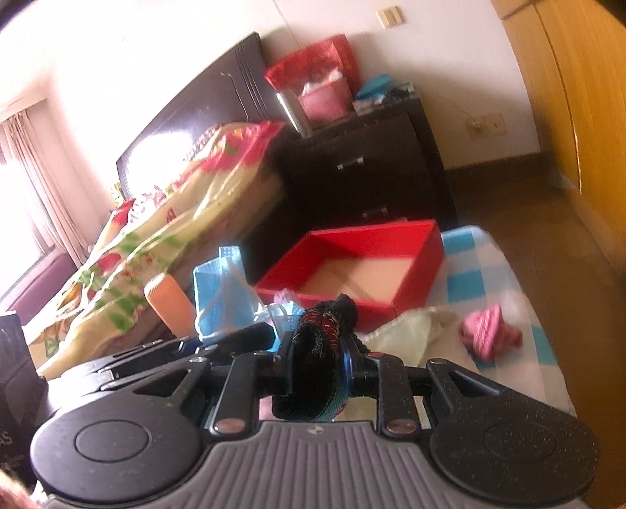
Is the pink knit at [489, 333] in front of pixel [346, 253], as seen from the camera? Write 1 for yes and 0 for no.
1

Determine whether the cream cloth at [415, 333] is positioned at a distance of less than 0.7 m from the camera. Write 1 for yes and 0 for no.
1

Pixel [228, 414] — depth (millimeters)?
approx. 60 mm

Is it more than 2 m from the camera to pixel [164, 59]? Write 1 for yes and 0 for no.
0

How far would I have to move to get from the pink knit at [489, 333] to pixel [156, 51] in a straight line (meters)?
approx. 2.003 m

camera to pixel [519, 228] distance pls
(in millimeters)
approx. 778 mm

